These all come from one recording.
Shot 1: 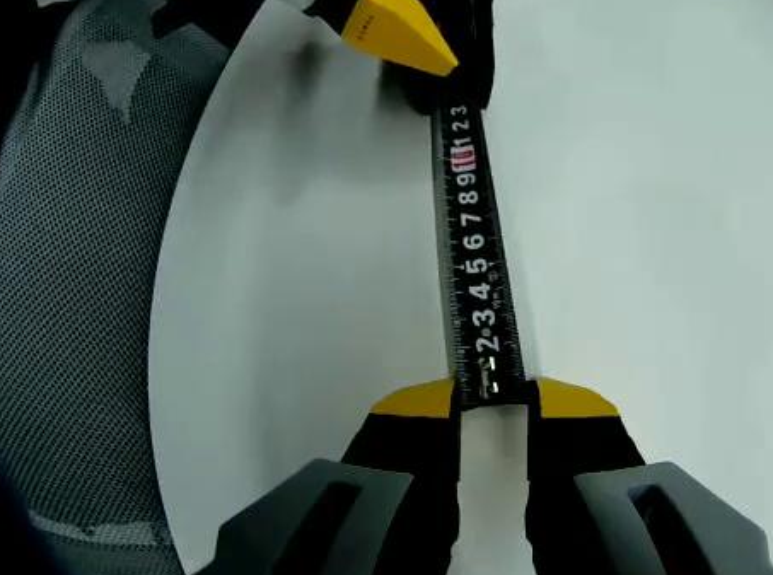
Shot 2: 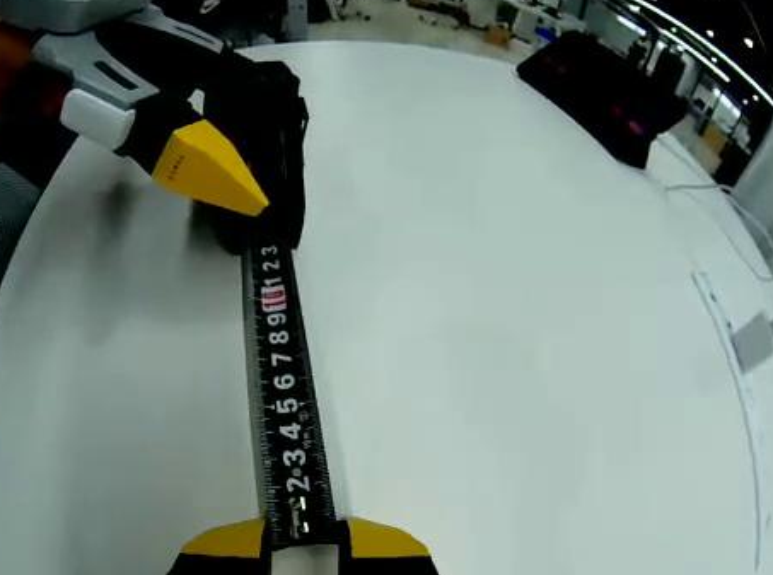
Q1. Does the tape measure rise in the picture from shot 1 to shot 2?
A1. no

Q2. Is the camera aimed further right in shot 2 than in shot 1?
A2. yes

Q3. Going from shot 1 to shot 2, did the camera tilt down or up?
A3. up

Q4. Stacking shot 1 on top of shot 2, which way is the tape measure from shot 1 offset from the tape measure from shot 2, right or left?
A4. right

